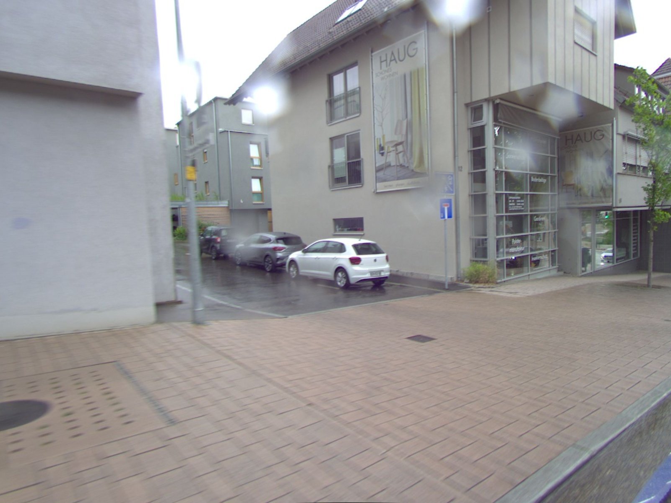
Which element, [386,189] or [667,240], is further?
[667,240]

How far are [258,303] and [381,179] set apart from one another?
302 inches

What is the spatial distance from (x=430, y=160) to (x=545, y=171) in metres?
7.11

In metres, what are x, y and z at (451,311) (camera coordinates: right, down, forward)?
(2.52, 1.24, 8.94)

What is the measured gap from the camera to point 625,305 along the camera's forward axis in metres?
9.83

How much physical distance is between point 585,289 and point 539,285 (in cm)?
126

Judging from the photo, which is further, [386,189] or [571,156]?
[571,156]

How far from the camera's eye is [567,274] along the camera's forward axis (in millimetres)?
16419

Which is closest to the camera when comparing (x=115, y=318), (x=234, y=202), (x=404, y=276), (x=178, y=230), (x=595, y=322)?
(x=115, y=318)

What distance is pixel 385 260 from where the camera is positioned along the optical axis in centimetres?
1282

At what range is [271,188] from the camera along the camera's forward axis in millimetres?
22106

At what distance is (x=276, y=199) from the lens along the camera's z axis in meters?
21.8

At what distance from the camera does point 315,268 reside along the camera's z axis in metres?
13.5

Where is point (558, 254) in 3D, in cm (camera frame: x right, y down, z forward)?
(959, 12, 1759)

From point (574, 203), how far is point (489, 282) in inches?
265

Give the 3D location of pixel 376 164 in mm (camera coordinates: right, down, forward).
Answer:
(1563, -3222, 15883)

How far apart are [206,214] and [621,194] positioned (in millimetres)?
28158

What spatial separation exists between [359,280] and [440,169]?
4648mm

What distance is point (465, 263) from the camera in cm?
1386

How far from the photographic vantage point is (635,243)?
21.4 meters

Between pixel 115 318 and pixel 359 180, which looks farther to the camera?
pixel 359 180

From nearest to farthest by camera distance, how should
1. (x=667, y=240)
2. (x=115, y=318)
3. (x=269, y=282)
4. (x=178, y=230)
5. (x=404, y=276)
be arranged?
(x=115, y=318) → (x=269, y=282) → (x=404, y=276) → (x=667, y=240) → (x=178, y=230)

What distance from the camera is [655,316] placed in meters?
8.65
